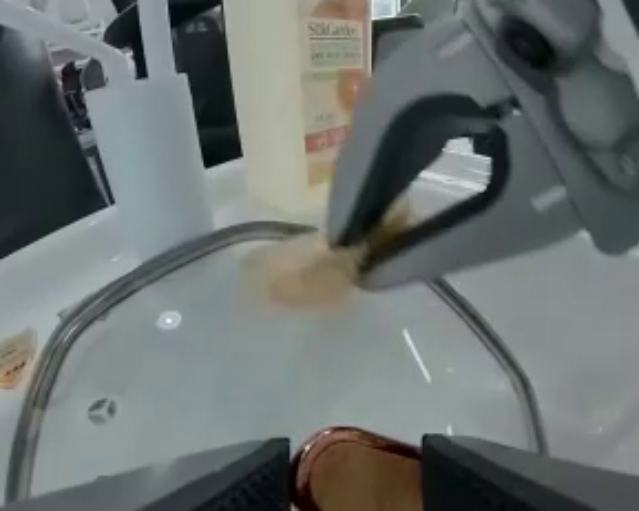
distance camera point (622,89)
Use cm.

6.4

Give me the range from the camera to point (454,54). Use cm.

10.1

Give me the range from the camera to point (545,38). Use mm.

66

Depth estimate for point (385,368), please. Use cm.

25.9

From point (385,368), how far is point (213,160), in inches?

19.0

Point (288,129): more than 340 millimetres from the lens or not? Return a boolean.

False

